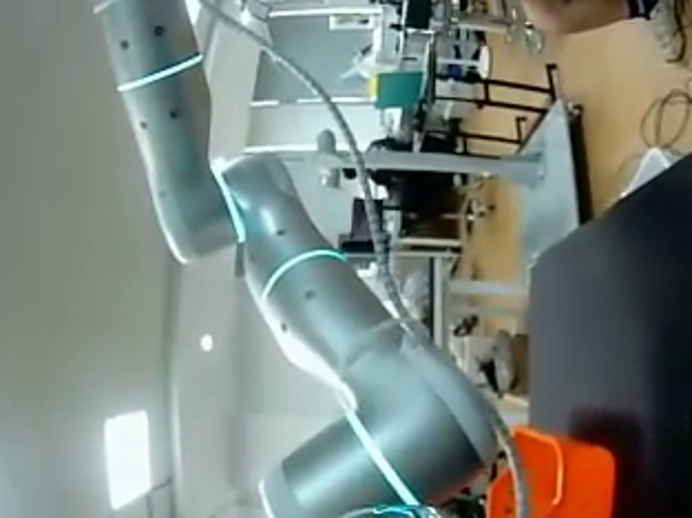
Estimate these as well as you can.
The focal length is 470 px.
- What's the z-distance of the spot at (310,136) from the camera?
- The camera is 5.97 meters from the spot at (310,136).
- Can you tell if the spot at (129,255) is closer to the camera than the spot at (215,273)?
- yes
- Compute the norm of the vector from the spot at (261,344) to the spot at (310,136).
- They're about 2.70 meters apart.
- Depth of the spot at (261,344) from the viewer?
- Around 5.28 meters.
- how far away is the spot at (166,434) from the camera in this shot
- Roughly 3.51 meters from the viewpoint.
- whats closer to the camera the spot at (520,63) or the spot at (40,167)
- The closer one is the spot at (40,167).
